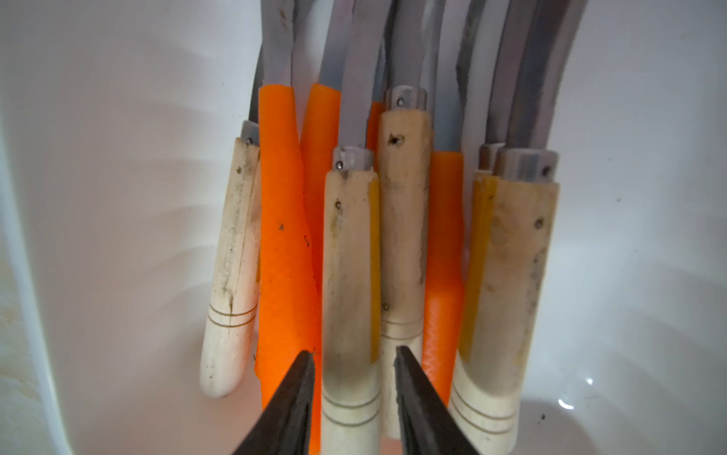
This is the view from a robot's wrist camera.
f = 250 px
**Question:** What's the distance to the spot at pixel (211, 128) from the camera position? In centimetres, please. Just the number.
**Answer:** 12

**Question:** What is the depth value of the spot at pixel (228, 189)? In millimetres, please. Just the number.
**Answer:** 118

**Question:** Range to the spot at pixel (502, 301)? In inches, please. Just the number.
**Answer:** 3

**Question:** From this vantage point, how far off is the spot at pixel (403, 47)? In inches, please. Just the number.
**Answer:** 4

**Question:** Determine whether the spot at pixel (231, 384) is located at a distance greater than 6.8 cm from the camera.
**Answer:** yes

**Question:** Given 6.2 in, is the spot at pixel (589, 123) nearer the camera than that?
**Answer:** yes

